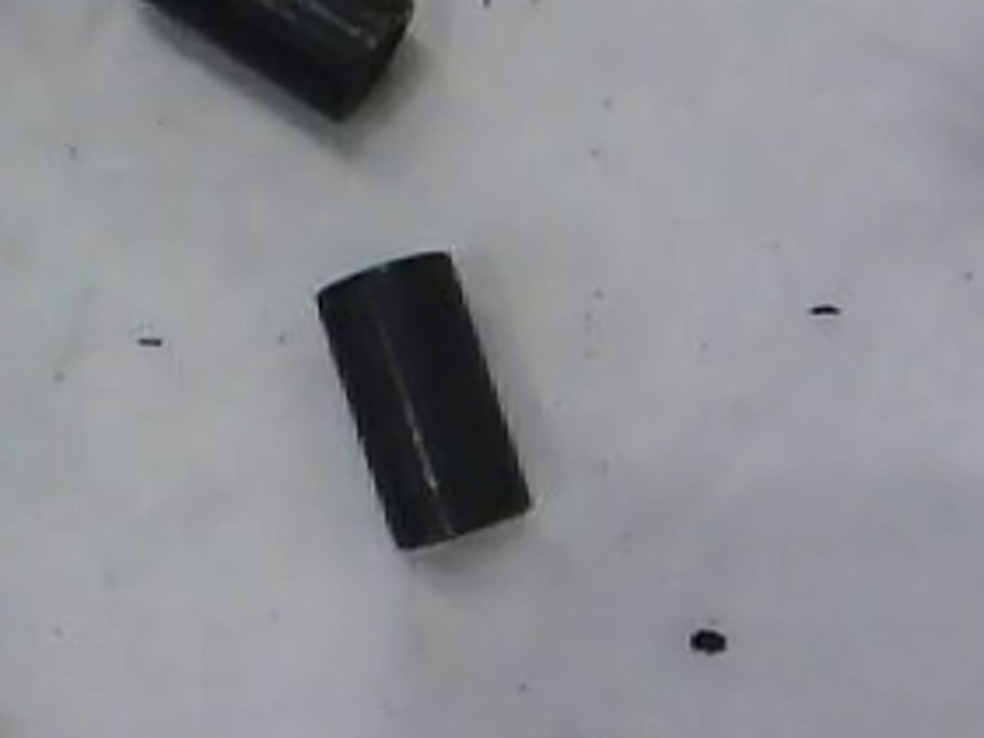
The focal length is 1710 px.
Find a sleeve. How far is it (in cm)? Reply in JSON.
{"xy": [425, 393], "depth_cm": 20.9}
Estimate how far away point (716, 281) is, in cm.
22.4
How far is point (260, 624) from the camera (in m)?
0.23
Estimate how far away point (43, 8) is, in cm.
22.7
